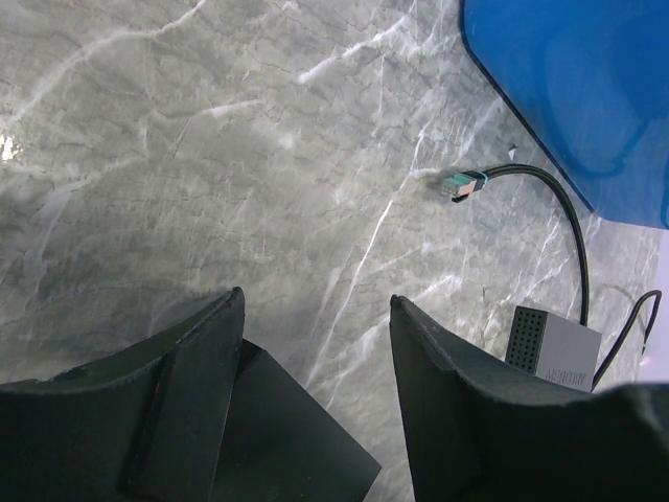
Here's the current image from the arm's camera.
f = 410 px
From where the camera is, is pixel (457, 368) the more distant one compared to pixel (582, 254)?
Nope
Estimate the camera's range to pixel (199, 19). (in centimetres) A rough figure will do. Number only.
14
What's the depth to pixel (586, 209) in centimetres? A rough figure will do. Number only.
43
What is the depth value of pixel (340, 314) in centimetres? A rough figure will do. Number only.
20
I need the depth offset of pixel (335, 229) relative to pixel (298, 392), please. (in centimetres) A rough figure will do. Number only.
4
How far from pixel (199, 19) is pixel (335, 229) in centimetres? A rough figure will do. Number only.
10
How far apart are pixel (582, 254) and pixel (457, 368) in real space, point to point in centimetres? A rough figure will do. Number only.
42
